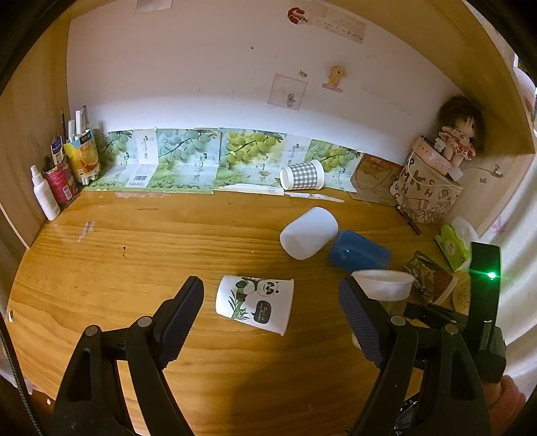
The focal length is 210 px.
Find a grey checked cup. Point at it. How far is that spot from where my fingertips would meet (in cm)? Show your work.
Where the fingertips would meet: pixel (268, 278), depth ≈ 13.1 cm
Grey checked cup: pixel (304, 174), depth ≈ 42.8 cm
Ahead = object depth - fingertip depth = 42.8 - 13.1 = 29.7 cm
Right of the fingertips ≈ 7.6 cm
Down from the fingertips ≈ -14.0 cm
Total distance = sqrt(ahead^2 + right^2 + down^2) = sqrt(29.7^2 + 7.6^2 + (-14.0)^2) = 33.7 cm
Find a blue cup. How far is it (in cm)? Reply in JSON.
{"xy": [359, 252], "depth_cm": 30.4}
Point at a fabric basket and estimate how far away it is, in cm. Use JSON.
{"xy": [426, 191], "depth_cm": 42.5}
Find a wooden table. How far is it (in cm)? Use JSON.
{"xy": [134, 255], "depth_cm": 27.5}
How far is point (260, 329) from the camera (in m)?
0.245
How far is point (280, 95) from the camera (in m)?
0.366
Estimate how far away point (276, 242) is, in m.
0.352
